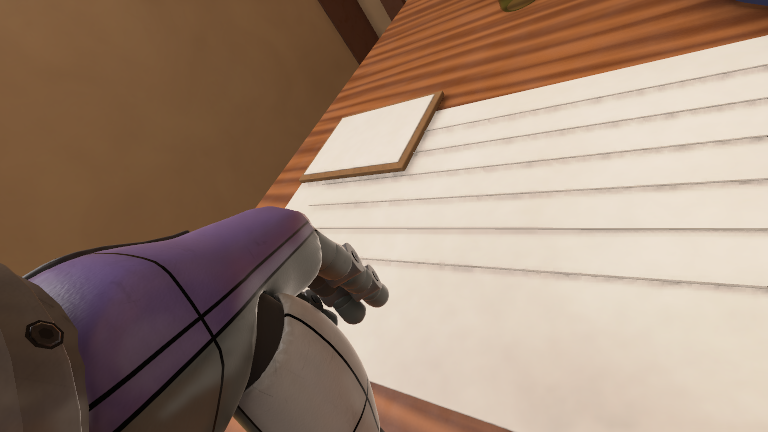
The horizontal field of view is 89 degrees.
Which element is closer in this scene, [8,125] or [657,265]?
[657,265]

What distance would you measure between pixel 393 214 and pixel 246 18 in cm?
162.5

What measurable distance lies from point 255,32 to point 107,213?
989mm

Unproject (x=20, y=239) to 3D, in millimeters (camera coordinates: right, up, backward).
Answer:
(-1068, -69, -1146)

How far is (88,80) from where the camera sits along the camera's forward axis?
1278 mm

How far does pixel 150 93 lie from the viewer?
4.651ft

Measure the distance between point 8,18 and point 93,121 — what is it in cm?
33.2

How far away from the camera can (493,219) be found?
0.39 meters

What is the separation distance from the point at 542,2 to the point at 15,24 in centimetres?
145.2

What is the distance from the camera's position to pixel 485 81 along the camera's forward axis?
0.58 meters

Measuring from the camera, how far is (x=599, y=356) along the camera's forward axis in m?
0.26

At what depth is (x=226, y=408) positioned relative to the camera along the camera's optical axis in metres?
0.07

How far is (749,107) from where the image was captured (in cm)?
32.4

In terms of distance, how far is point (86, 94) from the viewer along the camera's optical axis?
50.12 inches

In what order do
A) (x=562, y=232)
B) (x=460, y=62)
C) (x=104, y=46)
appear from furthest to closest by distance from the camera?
(x=104, y=46), (x=460, y=62), (x=562, y=232)

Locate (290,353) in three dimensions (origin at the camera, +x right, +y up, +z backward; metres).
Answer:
(-0.020, -0.029, -0.083)

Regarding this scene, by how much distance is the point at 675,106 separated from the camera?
0.36 m

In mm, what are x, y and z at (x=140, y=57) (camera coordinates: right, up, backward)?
(-871, 567, -1395)

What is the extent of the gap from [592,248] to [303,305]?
0.29 m

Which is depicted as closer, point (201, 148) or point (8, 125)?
point (8, 125)

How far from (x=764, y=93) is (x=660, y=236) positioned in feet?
0.54

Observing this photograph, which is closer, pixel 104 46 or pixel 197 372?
pixel 197 372

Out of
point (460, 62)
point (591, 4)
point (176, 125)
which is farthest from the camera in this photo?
point (176, 125)
